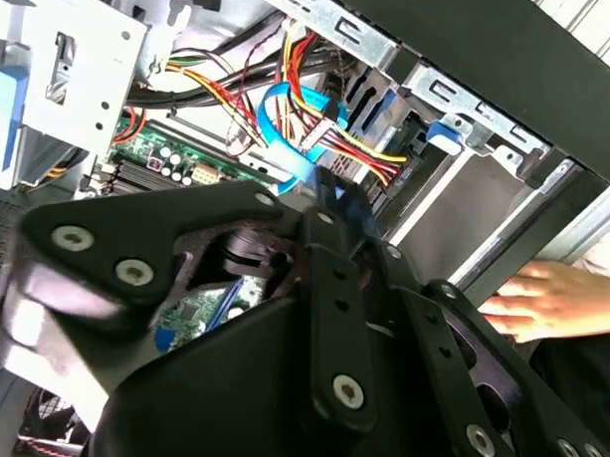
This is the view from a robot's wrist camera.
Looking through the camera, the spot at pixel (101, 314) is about 7 centimetres away.
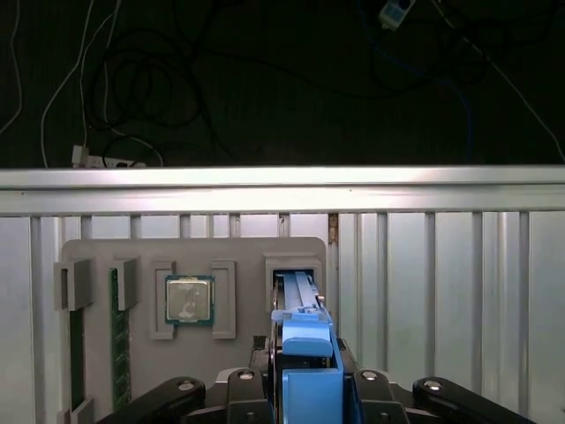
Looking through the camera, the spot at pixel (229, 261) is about 27 centimetres away.
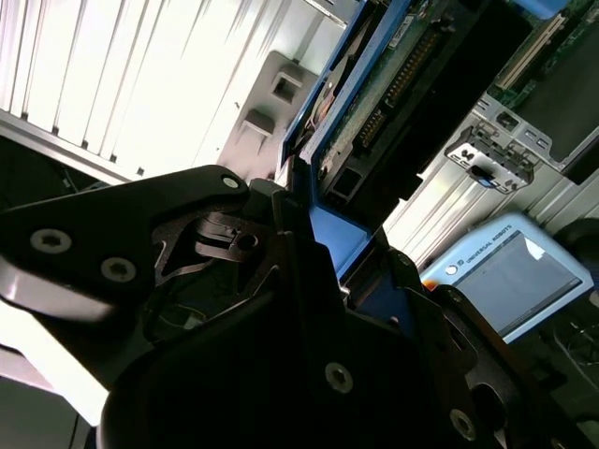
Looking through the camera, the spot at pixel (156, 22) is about 43 centimetres away.
